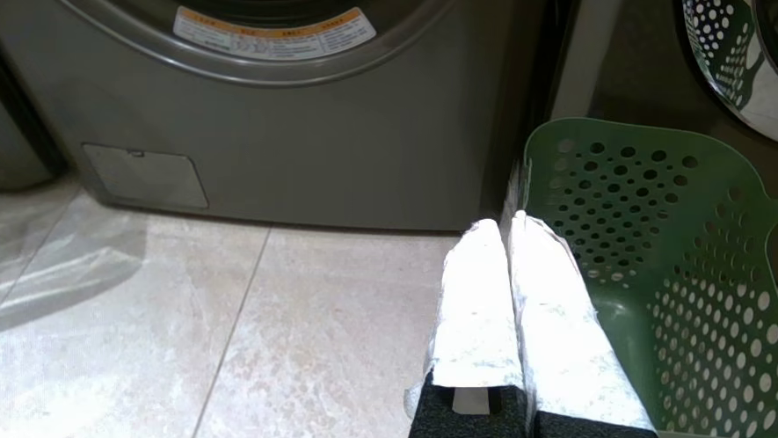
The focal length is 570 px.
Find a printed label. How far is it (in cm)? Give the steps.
Location: (305, 42)
Edge pixels: (175, 33), (375, 34)
Span in the image = √((375 − 175)² + (34 − 33)²) = 200 px
Actual span ≈ 24.7 cm
Depth = focal length × actual span / span in the image = 570 × 24.7 / 200 = 70.4 cm
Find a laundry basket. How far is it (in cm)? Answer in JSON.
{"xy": [653, 200], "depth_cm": 75.6}
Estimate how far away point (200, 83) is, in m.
0.71
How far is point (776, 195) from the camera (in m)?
0.76
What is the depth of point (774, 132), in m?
0.67
